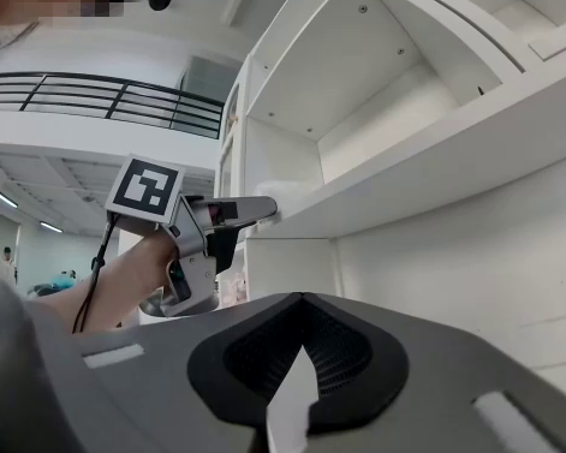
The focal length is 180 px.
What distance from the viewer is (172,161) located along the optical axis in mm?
1805

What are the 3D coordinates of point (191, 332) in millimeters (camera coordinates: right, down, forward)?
(-40, 47, 73)

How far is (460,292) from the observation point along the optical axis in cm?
21.4

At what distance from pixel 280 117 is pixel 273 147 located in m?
0.087

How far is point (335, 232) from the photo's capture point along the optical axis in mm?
386

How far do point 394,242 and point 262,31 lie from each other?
479.7 cm

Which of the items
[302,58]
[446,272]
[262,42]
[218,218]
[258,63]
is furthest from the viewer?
[258,63]

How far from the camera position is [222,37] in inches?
94.16

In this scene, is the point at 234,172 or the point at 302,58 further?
the point at 234,172

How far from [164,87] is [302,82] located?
3047 mm

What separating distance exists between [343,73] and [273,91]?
16.5cm

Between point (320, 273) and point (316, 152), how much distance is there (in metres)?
0.359

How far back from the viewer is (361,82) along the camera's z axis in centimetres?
31.4

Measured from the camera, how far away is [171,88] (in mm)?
2084

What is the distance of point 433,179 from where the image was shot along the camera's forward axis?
0.437 ft

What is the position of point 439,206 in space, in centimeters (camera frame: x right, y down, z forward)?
(26.2, -2.7, 24.0)

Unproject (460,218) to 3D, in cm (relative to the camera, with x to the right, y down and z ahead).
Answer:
(28.9, -0.3, 21.8)

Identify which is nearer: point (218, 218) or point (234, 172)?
point (218, 218)

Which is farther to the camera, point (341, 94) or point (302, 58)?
point (341, 94)

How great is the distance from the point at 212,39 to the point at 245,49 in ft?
2.328

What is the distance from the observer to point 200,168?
6.513ft

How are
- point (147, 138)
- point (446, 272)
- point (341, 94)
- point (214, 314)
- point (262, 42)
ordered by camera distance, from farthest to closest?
point (147, 138) > point (262, 42) > point (341, 94) > point (446, 272) > point (214, 314)

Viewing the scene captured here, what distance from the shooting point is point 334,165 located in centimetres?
47.3
